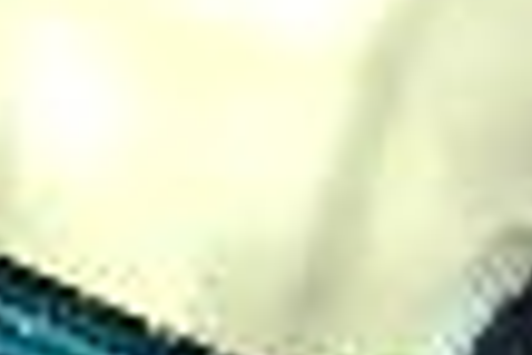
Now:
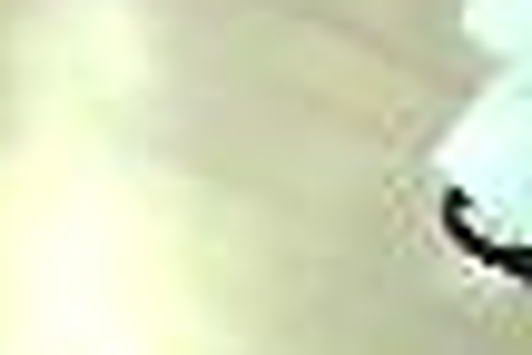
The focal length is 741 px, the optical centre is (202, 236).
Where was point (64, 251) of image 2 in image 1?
[440, 1]
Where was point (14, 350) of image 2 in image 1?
[417, 42]
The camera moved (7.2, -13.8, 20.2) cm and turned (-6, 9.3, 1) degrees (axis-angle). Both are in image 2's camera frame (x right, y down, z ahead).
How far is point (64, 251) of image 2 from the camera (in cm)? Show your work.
Match in image 1: (440, 1)
Lens distortion: too large to triangulate
Depth ≈ 10.5 cm
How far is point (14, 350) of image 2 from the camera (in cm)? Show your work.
Match in image 1: (417, 42)
Lens distortion: too large to triangulate
Depth ≈ 11.4 cm
